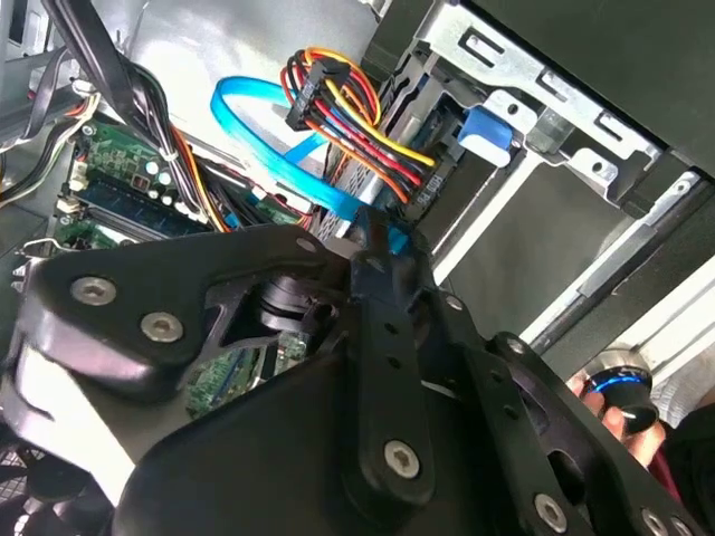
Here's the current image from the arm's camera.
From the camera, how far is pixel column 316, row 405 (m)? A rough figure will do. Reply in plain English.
It's roughly 0.07m from the lens.

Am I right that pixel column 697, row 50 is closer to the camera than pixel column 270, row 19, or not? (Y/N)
Y

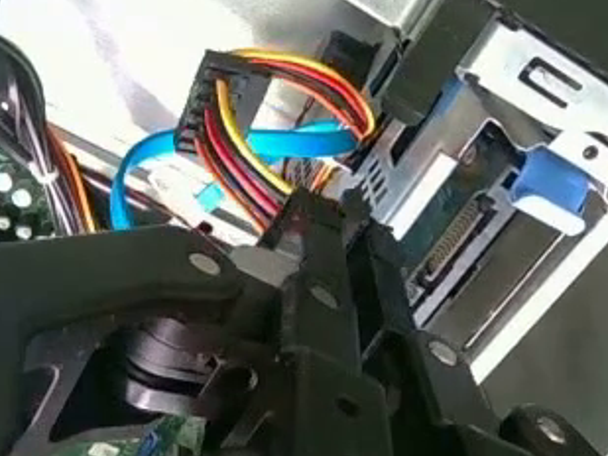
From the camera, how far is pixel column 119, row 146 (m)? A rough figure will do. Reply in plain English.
It's roughly 0.33m from the lens.

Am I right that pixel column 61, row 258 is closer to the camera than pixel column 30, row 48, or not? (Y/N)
Y

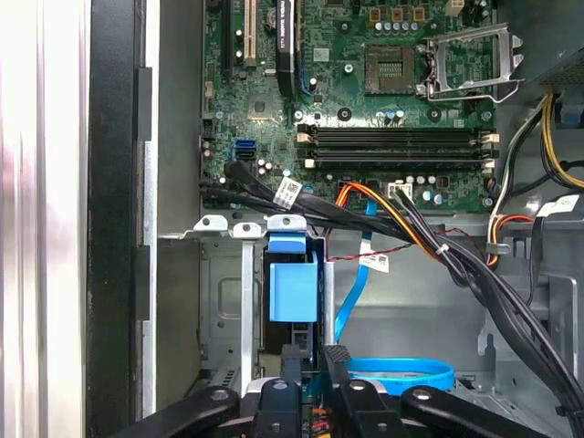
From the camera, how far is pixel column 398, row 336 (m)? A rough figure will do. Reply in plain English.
It's roughly 0.32m from the lens.

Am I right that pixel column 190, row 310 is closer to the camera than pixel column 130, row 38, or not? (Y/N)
N

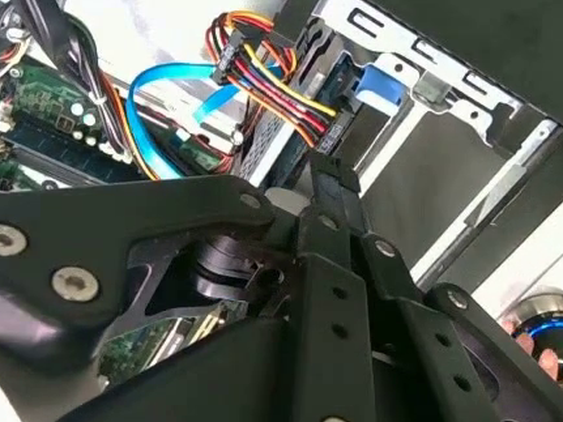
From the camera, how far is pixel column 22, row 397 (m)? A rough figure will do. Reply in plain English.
It's roughly 0.06m from the lens.

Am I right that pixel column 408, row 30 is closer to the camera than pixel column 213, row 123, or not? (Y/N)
Y

